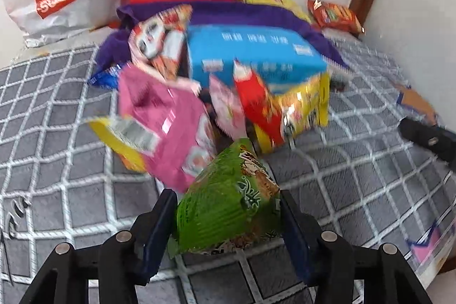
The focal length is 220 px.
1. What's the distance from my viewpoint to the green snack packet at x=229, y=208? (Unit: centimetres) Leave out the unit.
8.3
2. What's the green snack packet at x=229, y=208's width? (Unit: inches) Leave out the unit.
1.9
